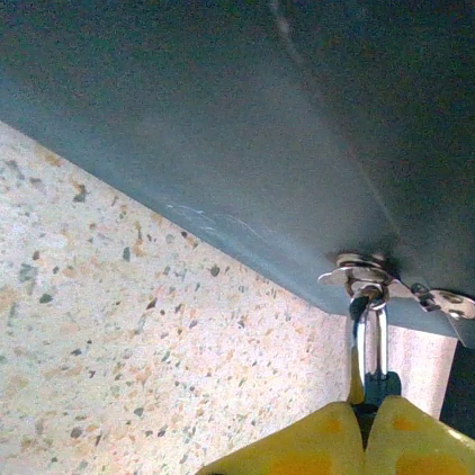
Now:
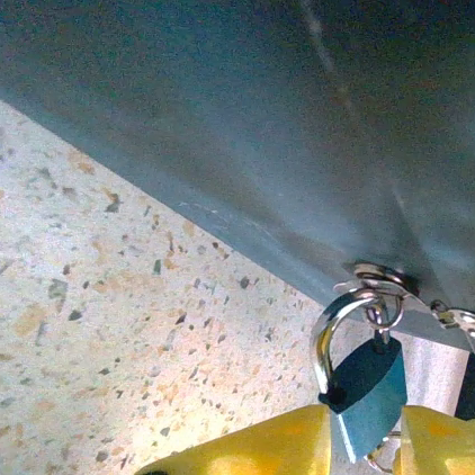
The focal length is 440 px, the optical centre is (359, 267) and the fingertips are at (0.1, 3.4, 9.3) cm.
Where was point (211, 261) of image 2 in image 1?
[180, 250]
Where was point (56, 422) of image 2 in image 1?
[30, 399]
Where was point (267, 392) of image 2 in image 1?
[242, 377]
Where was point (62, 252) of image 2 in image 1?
[31, 239]
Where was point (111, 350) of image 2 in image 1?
[83, 332]
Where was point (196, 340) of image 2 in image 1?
[167, 325]
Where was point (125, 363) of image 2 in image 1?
[97, 344]
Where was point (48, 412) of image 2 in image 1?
[22, 389]
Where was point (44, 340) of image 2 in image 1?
[16, 321]
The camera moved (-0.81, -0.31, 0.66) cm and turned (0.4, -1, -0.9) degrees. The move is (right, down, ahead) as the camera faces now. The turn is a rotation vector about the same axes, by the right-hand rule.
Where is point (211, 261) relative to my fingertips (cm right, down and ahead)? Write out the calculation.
In image 1: (180, 250)
Lens distortion: small
With the camera's turn undone = (180, 250) rotated by (-0.4, 1, 0.9) degrees = (189, 250)
Shift in x = 189 − 211 = -22 px
Pixels from centre = 189 − 359 = -170 px
Depth = (focal length × move right − pixels from centre × move ahead) ÷ shift = (440 × (-0.81) − (-170) × 0.66) ÷ (-22) = (-356.4 − (-112.2)) ÷ (-22) = -244.2 ÷ (-22) = 11.1 cm
Right of the camera = (x − centre x) × depth ÷ focal length = (211 − 359) × 11.1 ÷ 440 = -3.7 cm
Down from the camera = (y − centre y) × depth ÷ focal length = (261 − 267) × 11.1 ÷ 440 = -0.2 cm
From the fingertips = (right, down, depth) − fingertips = (-3.7, -0.2, 11.1) − (0.1, 3.4, 9.3) = (-3.8, -3.6, 1.8) cm
Between the fingers? no
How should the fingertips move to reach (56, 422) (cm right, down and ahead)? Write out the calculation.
In image 1: (30, 399)
Lens distortion: small
With the camera's turn undone = (30, 399) rotated by (-0.4, 1, 0.9) degrees = (39, 396)
Shift in y = 396 − 422 = -26 px
Pixels from centre = 396 − 267 = 129 px
Depth = (focal length × move down − pixels from centre × move ahead) ÷ shift = (440 × (-0.31) − 129 × 0.66) ÷ (-26) = (-136.4 − 85.14) ÷ (-26) = -221.54 ÷ (-26) = 8.5 cm
Right of the camera = (x − centre x) × depth ÷ focal length = (56 − 359) × 8.5 ÷ 440 = -5.9 cm
Down from the camera = (y − centre y) × depth ÷ focal length = (422 − 267) × 8.5 ÷ 440 = 3.0 cm
From the fingertips = (right, down, depth) − fingertips = (-5.9, 3.0, 8.5) − (0.1, 3.4, 9.3) = (-6.0, -0.4, -0.8) cm
Between the fingers? no
